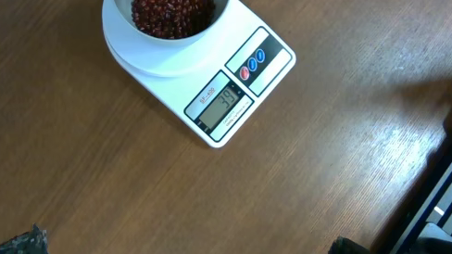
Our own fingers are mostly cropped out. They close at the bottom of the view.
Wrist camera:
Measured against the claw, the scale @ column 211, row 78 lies right.
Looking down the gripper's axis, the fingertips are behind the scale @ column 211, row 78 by 0.279 m.
